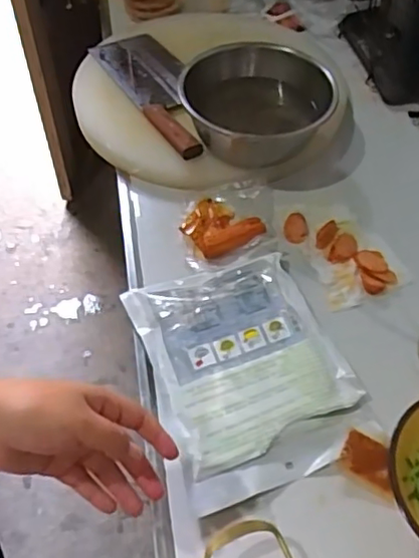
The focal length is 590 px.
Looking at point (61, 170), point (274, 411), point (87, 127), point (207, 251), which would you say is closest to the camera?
point (274, 411)

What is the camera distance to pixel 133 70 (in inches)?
39.62

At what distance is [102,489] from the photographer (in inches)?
18.89

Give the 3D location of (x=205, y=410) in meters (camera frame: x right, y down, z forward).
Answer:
(-0.004, 0.141, 0.651)

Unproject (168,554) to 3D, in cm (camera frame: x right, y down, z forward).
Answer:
(-3.9, 26.3, 59.5)

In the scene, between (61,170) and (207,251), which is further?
(61,170)

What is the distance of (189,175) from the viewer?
885 millimetres

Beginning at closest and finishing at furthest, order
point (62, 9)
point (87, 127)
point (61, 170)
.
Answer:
1. point (87, 127)
2. point (62, 9)
3. point (61, 170)

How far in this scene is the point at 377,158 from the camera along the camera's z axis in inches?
36.67

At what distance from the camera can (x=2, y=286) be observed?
1939 mm

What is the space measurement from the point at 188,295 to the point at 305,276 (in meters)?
0.168

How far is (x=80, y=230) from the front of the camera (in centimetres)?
210.1

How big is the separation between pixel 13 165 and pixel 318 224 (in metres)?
1.641

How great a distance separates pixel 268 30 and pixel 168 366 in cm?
79.5

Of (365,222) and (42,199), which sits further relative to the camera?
(42,199)

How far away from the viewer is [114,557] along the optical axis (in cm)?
147.7

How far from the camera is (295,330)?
71.8 cm

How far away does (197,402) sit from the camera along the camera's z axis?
0.655m

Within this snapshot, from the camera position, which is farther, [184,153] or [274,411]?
[184,153]

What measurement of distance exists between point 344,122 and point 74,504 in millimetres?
1131

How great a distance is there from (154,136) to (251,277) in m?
0.291

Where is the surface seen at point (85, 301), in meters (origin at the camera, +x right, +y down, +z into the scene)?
(-0.390, 0.069, 1.901)
